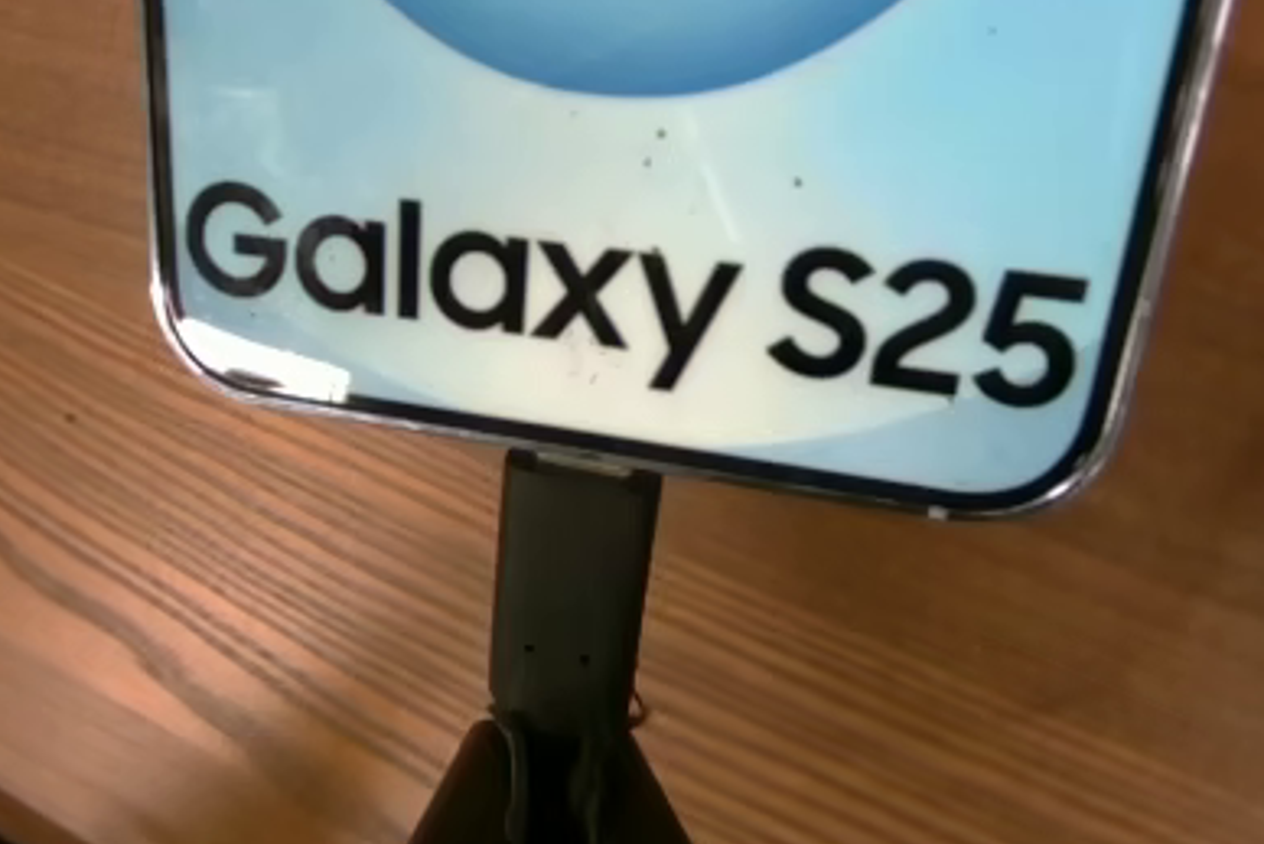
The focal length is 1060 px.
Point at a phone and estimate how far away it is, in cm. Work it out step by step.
Location: (675, 92)
Edges: (154, 156), (1190, 156)
Span in pixels = 1190 - 154 = 1036 px
Actual span ≈ 6.2 cm
Depth = focal length × actual span / span in pixels = 1060 × 6.2 / 1036 = 6.3 cm
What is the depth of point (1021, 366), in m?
0.061
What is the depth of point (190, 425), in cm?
40.3
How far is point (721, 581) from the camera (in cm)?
33.4
